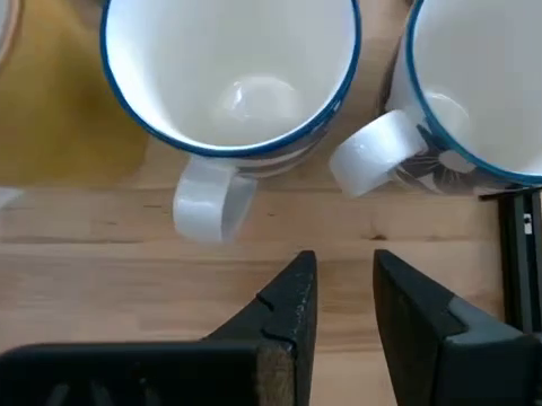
Input: Which should a helper touch first if told to work through the objects from left to right in this photo, the handle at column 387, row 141 or the cup?
Output: the cup
Input: If the cup were moved to the other side of the handle, which way would it travel in the picture, right or left?
Output: right
Input: A laser rangefinder at the camera fires one pulse that strikes both the handle and the cup. Does the reflection off the handle come back earlier?
Output: yes
